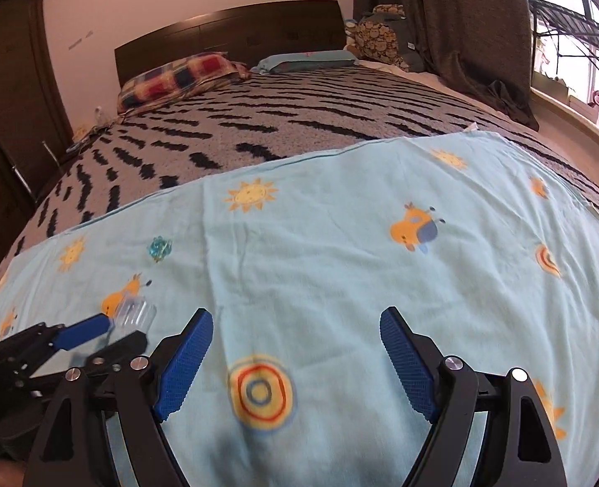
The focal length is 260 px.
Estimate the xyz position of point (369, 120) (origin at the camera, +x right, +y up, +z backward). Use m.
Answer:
(0.140, 0.244, -0.456)

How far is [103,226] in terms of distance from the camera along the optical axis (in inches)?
12.12

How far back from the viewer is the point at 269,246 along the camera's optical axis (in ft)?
0.742

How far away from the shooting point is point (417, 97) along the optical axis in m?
0.638

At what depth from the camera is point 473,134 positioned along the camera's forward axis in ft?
1.292

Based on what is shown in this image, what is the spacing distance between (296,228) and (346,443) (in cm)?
18.5

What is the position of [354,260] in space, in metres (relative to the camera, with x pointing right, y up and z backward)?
(0.045, -0.014, -0.204)

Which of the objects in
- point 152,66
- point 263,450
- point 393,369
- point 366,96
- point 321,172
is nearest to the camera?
point 263,450

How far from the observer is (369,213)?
247mm

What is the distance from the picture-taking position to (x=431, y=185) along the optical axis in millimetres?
271

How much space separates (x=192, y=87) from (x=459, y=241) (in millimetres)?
1288

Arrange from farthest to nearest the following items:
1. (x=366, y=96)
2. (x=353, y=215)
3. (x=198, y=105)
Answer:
(x=198, y=105), (x=366, y=96), (x=353, y=215)

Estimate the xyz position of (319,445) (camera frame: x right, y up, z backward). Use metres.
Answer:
(0.012, -0.112, -0.110)

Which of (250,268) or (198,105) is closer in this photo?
(250,268)

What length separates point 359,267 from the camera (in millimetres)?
199

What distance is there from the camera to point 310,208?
10.29 inches

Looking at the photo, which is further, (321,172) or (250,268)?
(321,172)

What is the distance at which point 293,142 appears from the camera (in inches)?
15.65

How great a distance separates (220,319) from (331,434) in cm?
11.3

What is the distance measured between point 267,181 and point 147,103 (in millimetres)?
1160

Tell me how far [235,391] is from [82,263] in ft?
0.934

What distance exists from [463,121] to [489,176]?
0.996 feet

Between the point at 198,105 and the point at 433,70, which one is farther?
the point at 433,70
